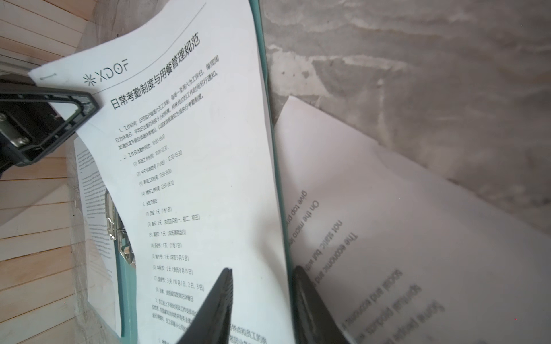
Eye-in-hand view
gripper pushed 1 inch where it points... still short of the headed sheet seen at x=194, y=149?
yes

Determine the lateral and vertical displacement of the end effector required to align it with the headed sheet seen at x=194, y=149 in the gripper's own frame.
left 2.0 inches, then up 1.4 inches

Measure the gap from the fingertips to the loose sheet seen at x=387, y=223.
2.4 inches

